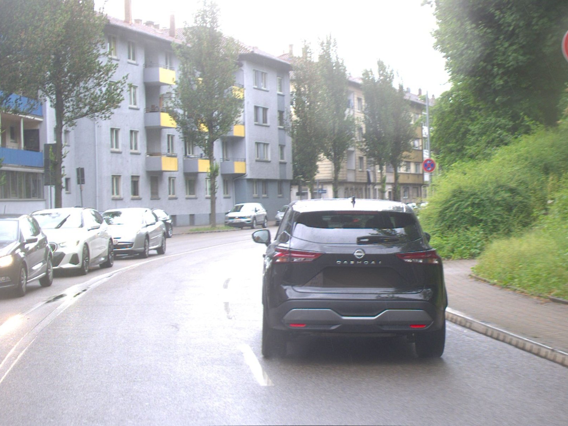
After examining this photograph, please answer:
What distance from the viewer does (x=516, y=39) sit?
138 feet

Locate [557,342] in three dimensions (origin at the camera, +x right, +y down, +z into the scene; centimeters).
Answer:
(287, 135, 1274)

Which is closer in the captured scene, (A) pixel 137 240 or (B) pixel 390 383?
(B) pixel 390 383

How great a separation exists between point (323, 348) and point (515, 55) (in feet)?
105

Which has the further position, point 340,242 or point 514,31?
point 514,31

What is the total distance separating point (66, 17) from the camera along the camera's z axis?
137 ft

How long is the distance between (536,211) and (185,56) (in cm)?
5087

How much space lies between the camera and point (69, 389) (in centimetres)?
1038

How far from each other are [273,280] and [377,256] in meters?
0.97

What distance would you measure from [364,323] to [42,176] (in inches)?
2148

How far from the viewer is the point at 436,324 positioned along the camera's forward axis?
1098cm

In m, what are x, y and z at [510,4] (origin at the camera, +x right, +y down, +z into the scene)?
(7.76, -7.10, 41.61)

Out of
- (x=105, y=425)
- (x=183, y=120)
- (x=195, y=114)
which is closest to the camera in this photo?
(x=105, y=425)

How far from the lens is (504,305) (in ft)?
56.8

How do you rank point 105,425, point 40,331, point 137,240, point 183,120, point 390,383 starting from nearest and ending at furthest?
1. point 105,425
2. point 390,383
3. point 40,331
4. point 137,240
5. point 183,120

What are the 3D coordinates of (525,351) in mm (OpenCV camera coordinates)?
(2592, 1479, 13035)

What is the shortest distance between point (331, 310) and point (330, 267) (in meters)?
0.38

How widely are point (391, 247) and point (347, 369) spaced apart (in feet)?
3.94

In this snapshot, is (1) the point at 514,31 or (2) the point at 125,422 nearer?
(2) the point at 125,422

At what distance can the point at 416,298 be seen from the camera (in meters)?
11.1

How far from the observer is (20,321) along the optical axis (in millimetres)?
16733

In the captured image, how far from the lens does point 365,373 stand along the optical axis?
36.6 feet

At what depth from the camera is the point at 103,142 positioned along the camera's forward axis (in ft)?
228
